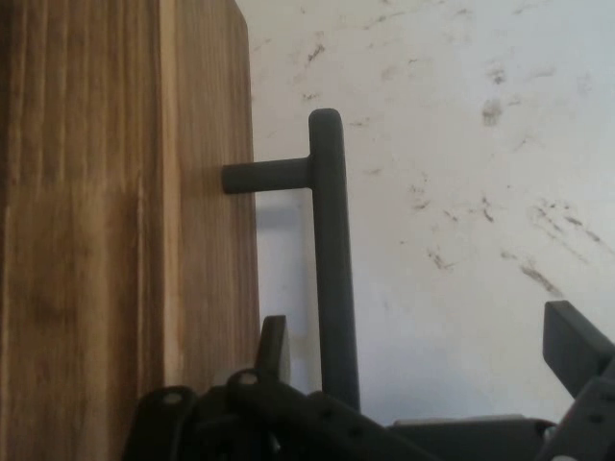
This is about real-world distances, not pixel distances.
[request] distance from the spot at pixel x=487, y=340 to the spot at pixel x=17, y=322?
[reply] That's roughly 0.215 metres.
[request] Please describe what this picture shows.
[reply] A dark bar-shaped handle is mounted on a brown wooden surface, with a scuffed white surface behind it and parts of a black gripper along the bottom edge.
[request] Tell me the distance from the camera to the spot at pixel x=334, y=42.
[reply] It's about 0.332 metres away.
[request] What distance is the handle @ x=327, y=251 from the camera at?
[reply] 0.244 metres or so.
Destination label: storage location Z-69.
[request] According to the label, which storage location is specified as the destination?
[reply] The specified storage location is Z-69.
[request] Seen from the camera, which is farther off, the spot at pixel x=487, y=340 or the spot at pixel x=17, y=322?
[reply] That would be the spot at pixel x=487, y=340.
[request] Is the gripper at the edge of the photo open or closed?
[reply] The gripper is open.
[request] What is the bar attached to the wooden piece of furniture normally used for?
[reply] Pulling it open
